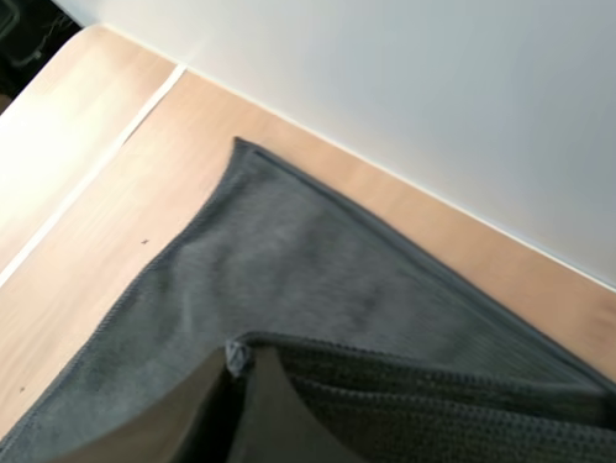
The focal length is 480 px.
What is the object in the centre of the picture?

A dark grey cloth

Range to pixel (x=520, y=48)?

96 millimetres

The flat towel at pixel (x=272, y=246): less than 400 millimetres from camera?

Yes

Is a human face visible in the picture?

No

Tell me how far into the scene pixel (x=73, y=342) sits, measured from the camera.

294 millimetres

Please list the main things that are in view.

Dark grey cloth, light wooden surface, pale upright panel

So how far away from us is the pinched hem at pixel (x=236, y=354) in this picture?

105 millimetres

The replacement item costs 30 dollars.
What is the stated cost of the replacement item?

The replacement item costs 30 dollars.

